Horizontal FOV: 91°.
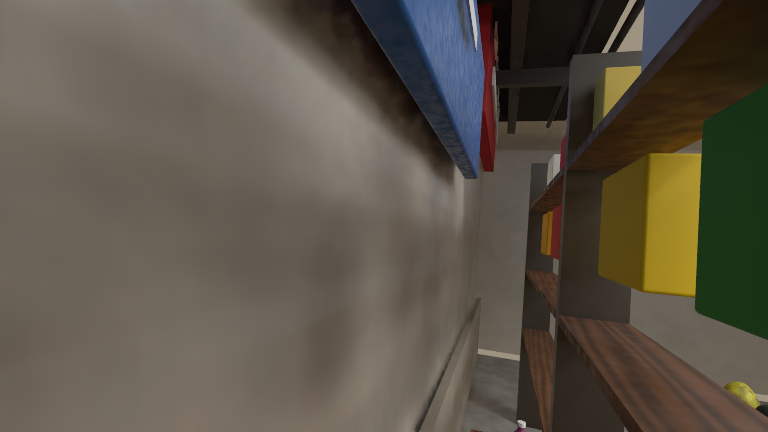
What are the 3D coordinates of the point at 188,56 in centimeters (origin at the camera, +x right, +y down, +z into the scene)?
(-23.9, -19.5, 46.2)

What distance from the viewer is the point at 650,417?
2.239ft

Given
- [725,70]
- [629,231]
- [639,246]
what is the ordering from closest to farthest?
[725,70], [639,246], [629,231]

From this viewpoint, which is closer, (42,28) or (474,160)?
(42,28)

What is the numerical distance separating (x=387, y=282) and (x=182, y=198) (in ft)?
3.092

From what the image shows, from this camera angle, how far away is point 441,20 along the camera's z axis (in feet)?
3.449

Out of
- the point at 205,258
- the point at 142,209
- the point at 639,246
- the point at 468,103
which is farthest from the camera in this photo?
the point at 468,103

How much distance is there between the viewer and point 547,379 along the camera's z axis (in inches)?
97.85

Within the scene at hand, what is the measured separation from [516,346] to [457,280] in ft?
11.372

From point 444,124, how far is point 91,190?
3.999ft

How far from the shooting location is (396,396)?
155.8cm

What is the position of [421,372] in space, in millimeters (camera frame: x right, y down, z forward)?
(204, 853, 2057)

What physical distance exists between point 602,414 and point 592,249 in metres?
0.662

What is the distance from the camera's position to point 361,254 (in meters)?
1.071

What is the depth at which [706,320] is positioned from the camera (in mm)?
5468

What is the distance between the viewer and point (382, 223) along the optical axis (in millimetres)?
1239

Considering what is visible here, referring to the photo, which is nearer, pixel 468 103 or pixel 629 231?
pixel 629 231

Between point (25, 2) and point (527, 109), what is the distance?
19.398 ft

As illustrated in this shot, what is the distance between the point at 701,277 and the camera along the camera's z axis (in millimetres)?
653

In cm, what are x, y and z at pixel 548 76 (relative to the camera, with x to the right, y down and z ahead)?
(161.9, -137.3, 371.6)

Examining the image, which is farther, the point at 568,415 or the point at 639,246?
the point at 568,415

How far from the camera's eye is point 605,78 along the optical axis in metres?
1.441

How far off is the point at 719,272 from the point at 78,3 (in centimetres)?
89.7
